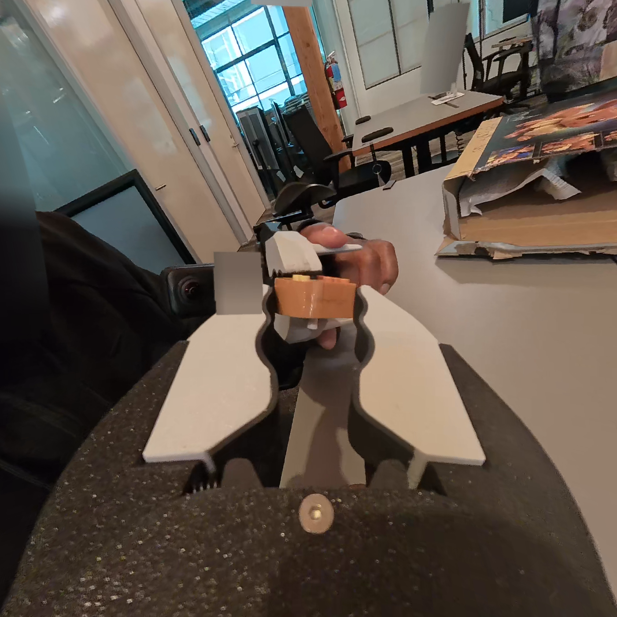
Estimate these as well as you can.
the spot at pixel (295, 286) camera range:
13.6 cm
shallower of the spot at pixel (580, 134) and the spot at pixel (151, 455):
The spot at pixel (151, 455)
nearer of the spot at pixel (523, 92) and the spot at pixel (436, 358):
The spot at pixel (436, 358)
